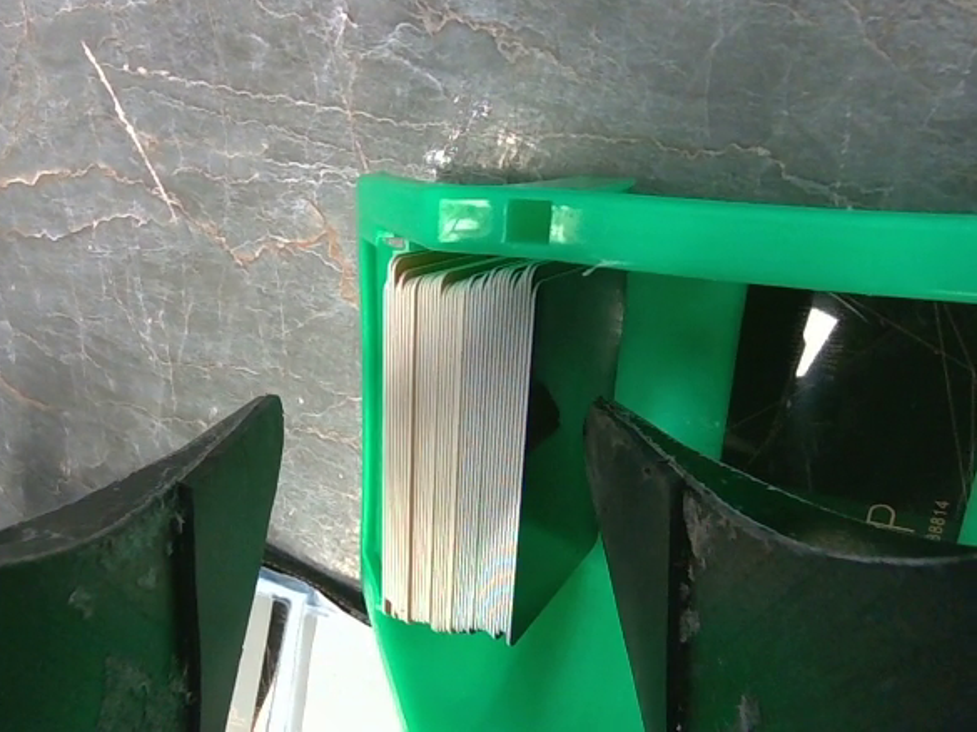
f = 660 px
Straight-line range from the fingertips to the black VIP credit card seen at <852, 410>: 10.2 centimetres.
